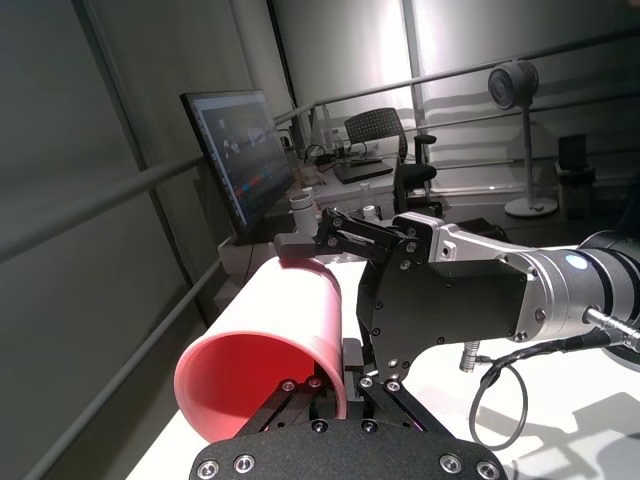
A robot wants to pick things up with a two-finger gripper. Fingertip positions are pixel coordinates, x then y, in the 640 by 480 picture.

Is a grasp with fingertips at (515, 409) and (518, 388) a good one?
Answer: Yes

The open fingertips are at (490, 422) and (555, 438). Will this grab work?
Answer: No

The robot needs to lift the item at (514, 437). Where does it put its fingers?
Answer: [[491, 402], [553, 416]]

